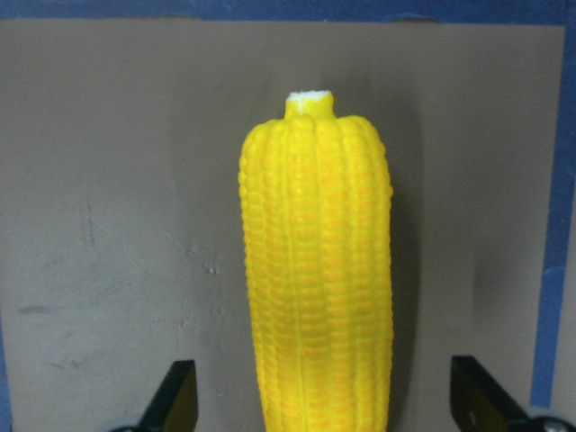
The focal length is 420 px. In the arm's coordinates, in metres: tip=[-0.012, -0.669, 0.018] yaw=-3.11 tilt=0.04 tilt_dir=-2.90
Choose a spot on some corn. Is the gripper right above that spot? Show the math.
Corn: at (315, 179)
Where the gripper would land: (320, 368)
Gap right in the image ~ -0.004 m
Gap up in the image ~ 0.072 m
Image right, in the arm's axes = (cos(yaw), sin(yaw)) = (cos(-3.11), sin(-3.11)) = (-1.000, -0.032)
Image up, in the arm's axes = (-sin(yaw), cos(yaw)) = (0.032, -1.000)
Move = gap right * image right + gap up * image up = -0.004 * (-1.000, -0.032) + 0.072 * (0.032, -1.000) = (0.006, -0.072) m
Target = tip + move = (-0.012, -0.669) + (0.006, -0.072) = (-0.006, -0.741) m
Length of the move = sqrt(0.006**2 + (-0.072)**2) = 0.072 m
Lined up (within 0.02 m)? 0.072 >= 0.02, so no
